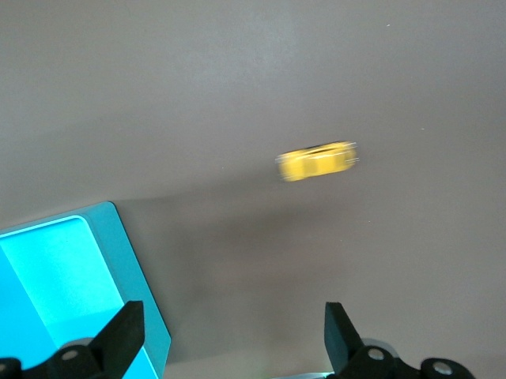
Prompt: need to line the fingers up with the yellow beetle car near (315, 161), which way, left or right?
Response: Right.

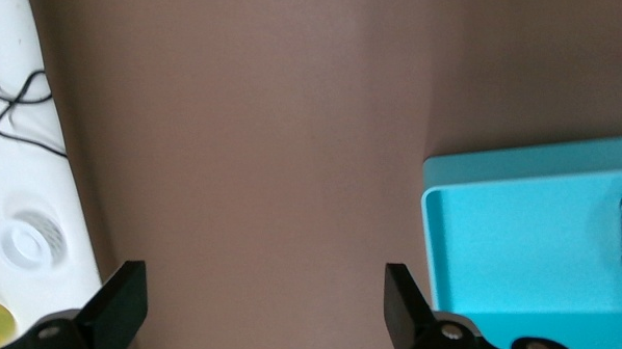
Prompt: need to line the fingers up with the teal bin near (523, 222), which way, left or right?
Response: Right.

